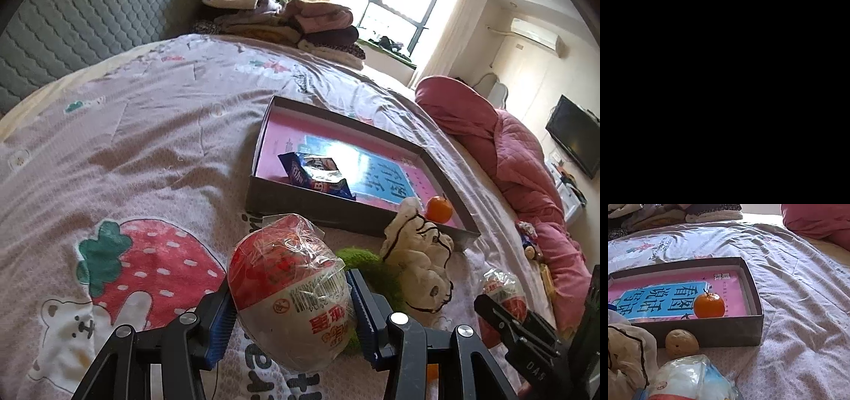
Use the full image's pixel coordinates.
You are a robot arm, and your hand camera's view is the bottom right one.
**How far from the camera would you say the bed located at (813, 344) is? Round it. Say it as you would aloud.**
Twenty-one centimetres.

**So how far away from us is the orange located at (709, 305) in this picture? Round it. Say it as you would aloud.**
Twenty-two centimetres.

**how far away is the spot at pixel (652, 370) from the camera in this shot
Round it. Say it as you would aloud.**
Fourteen centimetres.

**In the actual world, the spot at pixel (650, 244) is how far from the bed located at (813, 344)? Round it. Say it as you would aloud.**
Sixty-five centimetres.

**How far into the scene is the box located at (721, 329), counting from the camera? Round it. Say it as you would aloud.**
Nineteen centimetres.

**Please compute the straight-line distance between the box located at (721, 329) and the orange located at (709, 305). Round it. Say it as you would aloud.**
Four centimetres.

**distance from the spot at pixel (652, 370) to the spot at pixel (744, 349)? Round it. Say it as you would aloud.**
Ten centimetres.

